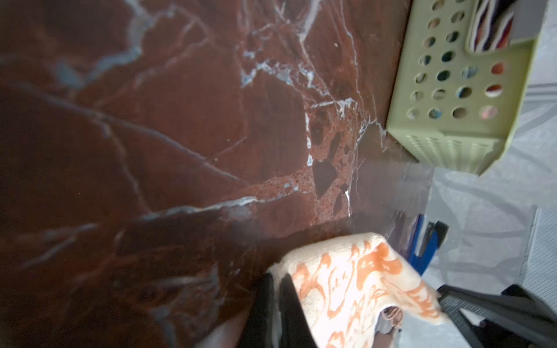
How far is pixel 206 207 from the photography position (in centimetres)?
7.0

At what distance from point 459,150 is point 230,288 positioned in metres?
0.235

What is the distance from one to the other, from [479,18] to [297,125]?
17.1 centimetres

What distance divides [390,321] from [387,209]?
0.226m

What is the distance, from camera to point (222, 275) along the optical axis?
80 millimetres

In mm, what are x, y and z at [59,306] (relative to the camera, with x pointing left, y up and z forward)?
(52, -30, 46)

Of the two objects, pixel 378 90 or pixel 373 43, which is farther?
pixel 378 90

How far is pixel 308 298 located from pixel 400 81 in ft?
0.624

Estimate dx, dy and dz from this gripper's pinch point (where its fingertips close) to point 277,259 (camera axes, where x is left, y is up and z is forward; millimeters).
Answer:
(-1, 8, 10)

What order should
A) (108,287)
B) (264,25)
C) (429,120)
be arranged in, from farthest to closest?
(429,120) → (264,25) → (108,287)

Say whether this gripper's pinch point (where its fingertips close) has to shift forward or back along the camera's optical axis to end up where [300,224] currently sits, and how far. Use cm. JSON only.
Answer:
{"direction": "forward", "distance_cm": 2.0}

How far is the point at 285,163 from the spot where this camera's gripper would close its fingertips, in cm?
5.6

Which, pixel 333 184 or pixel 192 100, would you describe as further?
pixel 333 184

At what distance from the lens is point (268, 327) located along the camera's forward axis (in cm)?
6.4

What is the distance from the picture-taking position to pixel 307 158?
10.9 cm

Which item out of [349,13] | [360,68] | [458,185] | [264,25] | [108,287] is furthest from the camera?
[458,185]

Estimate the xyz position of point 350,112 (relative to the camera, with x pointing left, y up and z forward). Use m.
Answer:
(-0.051, 0.040, 0.137)

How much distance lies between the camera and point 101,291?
0.170ft

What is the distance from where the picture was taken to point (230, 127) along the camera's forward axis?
71 mm

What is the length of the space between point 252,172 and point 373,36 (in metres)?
0.136

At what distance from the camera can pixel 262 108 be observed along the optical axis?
80 mm

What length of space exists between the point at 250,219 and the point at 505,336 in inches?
10.82

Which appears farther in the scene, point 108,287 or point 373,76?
point 373,76

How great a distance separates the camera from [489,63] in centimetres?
14.0

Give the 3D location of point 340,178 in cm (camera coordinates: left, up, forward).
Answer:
(-4.6, -0.4, 14.2)

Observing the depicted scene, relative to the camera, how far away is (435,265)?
24.27 inches

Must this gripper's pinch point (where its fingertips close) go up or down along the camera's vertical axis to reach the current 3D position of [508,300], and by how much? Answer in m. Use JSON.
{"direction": "down", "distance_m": 0.059}
